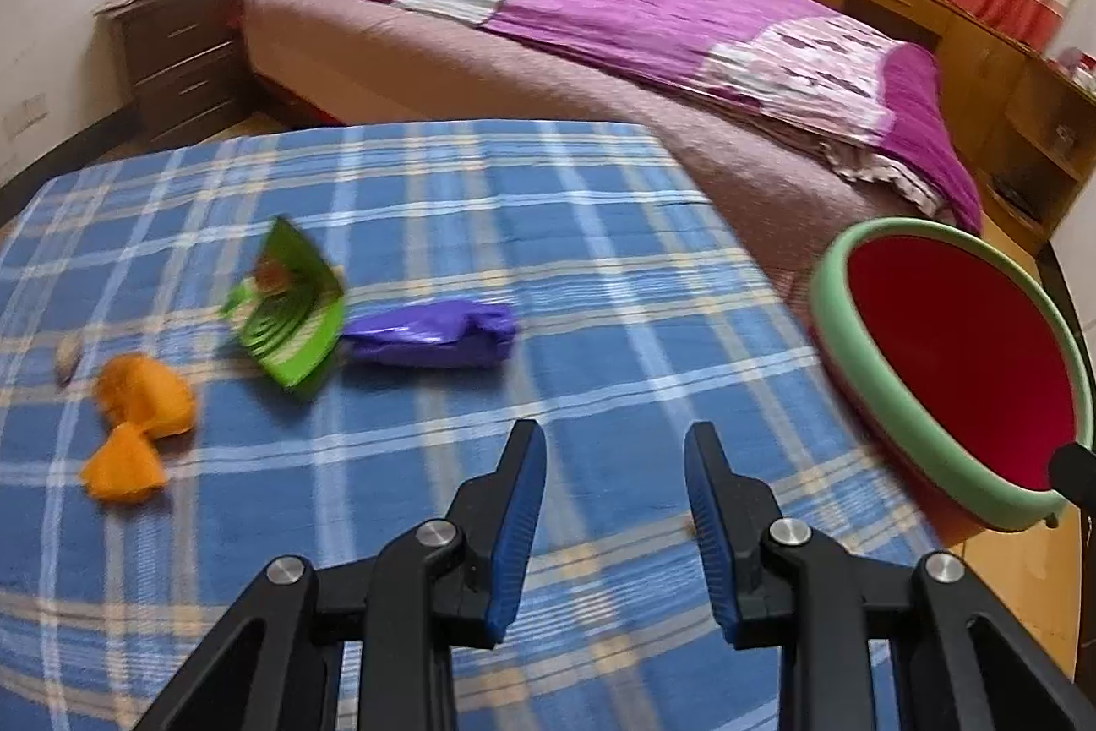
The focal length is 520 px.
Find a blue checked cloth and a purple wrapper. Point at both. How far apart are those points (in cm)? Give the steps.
Blue checked cloth: pixel (616, 717), depth ≈ 13.2 cm
Purple wrapper: pixel (447, 332), depth ≈ 20.6 cm
Difference across the image ≈ 14.4 cm
Depth difference = 20.6 - 13.2 = 7.4 cm
Total distance = sqrt(difference across the image^2 + depth difference^2) = sqrt(14.4^2 + 7.4^2) = 16.2 cm
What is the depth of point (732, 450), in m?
0.222
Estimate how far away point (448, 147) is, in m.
0.351
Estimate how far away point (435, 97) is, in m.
0.871
